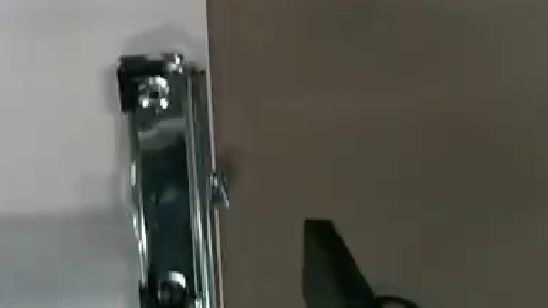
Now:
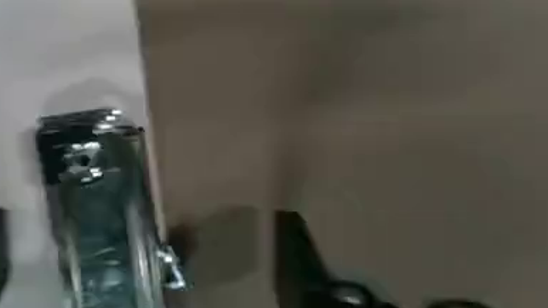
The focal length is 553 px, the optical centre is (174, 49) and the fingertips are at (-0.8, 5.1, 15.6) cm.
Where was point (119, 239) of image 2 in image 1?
[179, 160]
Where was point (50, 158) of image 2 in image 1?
[128, 89]
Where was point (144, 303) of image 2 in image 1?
[194, 216]
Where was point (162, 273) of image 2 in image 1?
[211, 194]
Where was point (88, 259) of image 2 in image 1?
[151, 178]
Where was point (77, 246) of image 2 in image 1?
[142, 167]
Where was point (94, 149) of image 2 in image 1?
[162, 85]
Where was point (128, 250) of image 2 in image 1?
[185, 170]
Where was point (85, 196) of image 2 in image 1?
[154, 124]
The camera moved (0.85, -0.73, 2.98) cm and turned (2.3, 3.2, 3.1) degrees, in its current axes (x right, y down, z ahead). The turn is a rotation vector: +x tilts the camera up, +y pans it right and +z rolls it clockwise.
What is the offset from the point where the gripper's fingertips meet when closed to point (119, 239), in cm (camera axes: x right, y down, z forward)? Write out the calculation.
In image 1: (179, 160)
Lens distortion: small
Without the rotation = (179, 160) rotated by (-2.3, -3.2, -3.1) degrees = (155, 184)
Shift in y = 184 − 239 = -55 px
Pixels from centre = 184 − 49 = 135 px
Depth = (focal length × move down − pixels from centre × move ahead) / shift = (553 × (-0.73) − 135 × 2.98) / (-55) = (-403.69 − 402.3) / (-55) = -805.99 / (-55) = 14.7 cm
Right of the camera = (x − centre x) × depth / focal length = (119 − 174) × 14.7 / 553 = -1.5 cm
Down from the camera = (y − centre y) × depth / focal length = (239 − 49) × 14.7 / 553 = 5.1 cm
From the fingertips = (right, down, depth) − fingertips = (-1.5, 5.1, 14.7) − (-0.8, 5.1, 15.6) = (-0.7, 0.0, -0.9) cm
Between the fingers? yes
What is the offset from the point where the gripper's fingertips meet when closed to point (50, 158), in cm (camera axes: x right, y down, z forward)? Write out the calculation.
In image 1: (128, 89)
Lens distortion: small
Without the rotation = (128, 89) rotated by (-2.3, -3.2, -3.1) degrees = (99, 115)
Shift in x = 99 − 50 = 49 px
Pixels from centre = 99 − 174 = -75 px
Depth = (focal length × move right − pixels from centre × move ahead) / shift = (553 × 0.85 − (-75) × 2.98) / 49 = (470.05 − (-223.5)) / 49 = 693.55 / 49 = 14.2 cm
Right of the camera = (x − centre x) × depth / focal length = (50 − 174) × 14.2 / 553 = -3.2 cm
Down from the camera = (y − centre y) × depth / focal length = (158 − 49) × 14.2 / 553 = 2.8 cm
From the fingertips = (right, down, depth) − fingertips = (-3.2, 2.8, 14.2) − (-0.8, 5.1, 15.6) = (-2.4, -2.3, -1.4) cm
Between the fingers? no
